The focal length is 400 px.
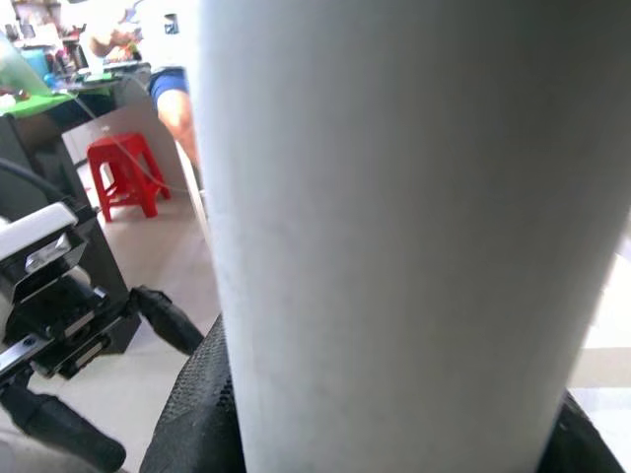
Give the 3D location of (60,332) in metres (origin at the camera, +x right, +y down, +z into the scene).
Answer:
(-0.148, 0.058, 0.232)

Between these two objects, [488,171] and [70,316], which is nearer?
[488,171]

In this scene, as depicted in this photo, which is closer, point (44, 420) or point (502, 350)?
point (502, 350)

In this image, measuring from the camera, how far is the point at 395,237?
0.152ft

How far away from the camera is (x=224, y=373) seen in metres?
0.067

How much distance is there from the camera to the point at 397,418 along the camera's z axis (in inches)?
2.21

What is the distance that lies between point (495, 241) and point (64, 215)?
0.730 ft

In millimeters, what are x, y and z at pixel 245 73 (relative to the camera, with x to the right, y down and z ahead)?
(-8, -18, 44)

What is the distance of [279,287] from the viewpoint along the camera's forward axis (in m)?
0.052

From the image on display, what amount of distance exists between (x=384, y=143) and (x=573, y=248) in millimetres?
27

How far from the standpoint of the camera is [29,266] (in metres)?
0.203

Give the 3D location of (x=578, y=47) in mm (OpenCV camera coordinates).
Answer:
(26, -18, 39)

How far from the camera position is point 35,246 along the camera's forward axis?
201mm

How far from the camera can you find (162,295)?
0.278 metres

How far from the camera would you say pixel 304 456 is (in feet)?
0.200

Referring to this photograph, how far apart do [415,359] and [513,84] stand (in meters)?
0.035

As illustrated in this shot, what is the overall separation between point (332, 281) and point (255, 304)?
0.040ft

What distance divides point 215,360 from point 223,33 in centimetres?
5.0

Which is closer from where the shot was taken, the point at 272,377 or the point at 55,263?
the point at 272,377

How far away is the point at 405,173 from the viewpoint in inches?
1.71
